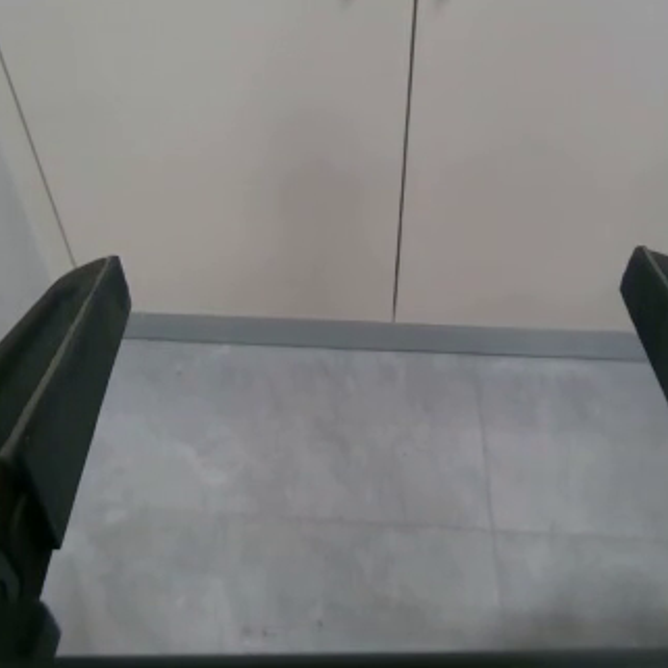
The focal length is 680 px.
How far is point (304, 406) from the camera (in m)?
0.92
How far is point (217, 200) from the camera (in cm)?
76.1
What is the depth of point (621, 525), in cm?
78.8
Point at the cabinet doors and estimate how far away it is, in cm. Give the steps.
Pixel: (288, 111)
Endpoints: (30, 121), (402, 121)
Size in the image = 402 - 30 = 372 px
Real size ~ 38.3 cm
Depth = focal length * real size / size in the image = 680 * 38.3 / 372 = 70.0 cm
